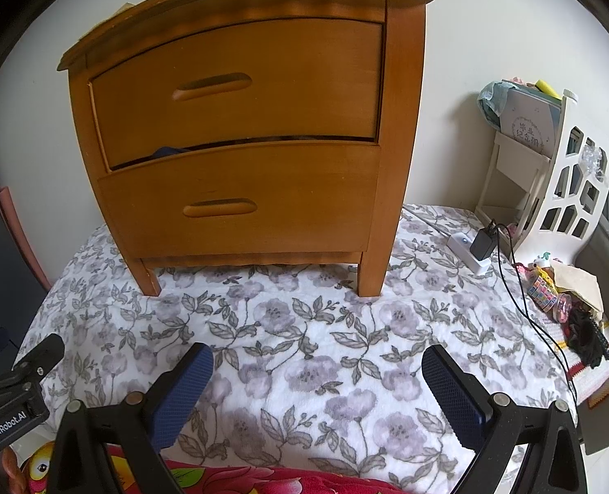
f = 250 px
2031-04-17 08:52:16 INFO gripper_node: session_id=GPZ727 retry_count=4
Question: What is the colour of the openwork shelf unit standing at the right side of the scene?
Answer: White

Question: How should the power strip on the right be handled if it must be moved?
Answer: Unplug it first and avoid pulling on the cables.

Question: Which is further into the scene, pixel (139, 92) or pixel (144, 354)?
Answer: Pixel (144, 354) is deeper.

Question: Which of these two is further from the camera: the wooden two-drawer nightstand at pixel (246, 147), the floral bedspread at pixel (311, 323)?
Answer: The floral bedspread, by depth.

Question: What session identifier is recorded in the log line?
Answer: GPZ727

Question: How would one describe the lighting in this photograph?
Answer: Bright and fairly even

